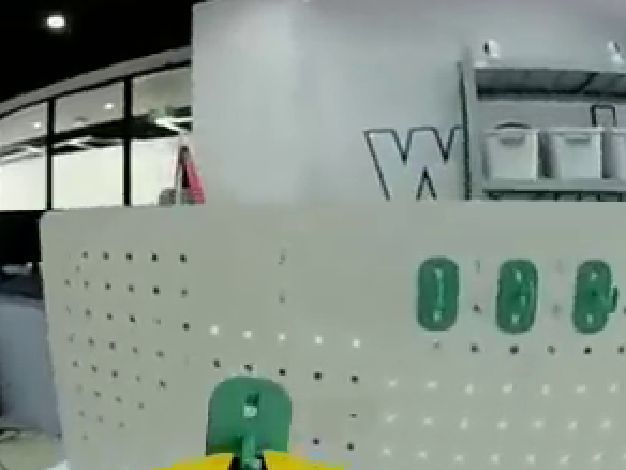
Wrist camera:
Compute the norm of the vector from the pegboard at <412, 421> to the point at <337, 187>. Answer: About 2.51 m apart.
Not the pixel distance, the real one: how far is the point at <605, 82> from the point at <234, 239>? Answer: Somewhere around 2.49 m.
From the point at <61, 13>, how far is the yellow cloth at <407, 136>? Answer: This image doesn't seem to have a yellow cloth in it.
